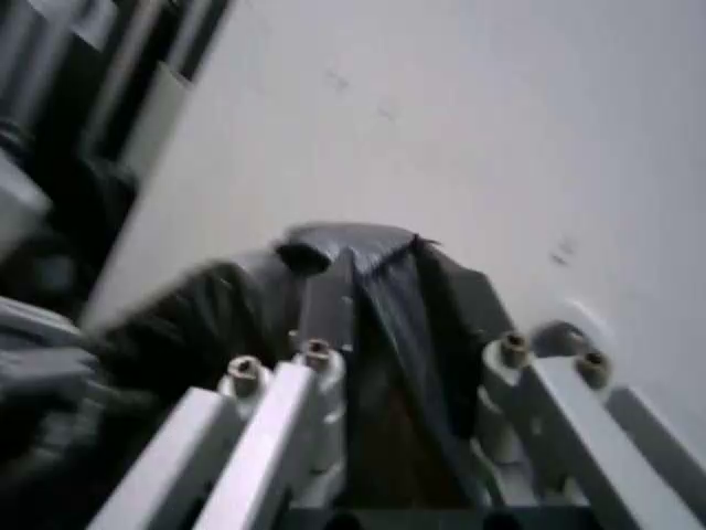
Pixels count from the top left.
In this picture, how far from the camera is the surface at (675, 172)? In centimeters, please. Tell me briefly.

About 37.7 cm.

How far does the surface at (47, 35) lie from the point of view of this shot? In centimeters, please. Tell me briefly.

Close to 90.4 cm.

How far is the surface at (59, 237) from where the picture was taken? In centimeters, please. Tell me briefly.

It's 73.4 cm away.

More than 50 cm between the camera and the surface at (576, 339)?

nope

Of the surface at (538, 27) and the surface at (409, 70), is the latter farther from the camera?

yep

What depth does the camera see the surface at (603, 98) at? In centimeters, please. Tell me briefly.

Somewhere near 41.7 cm.

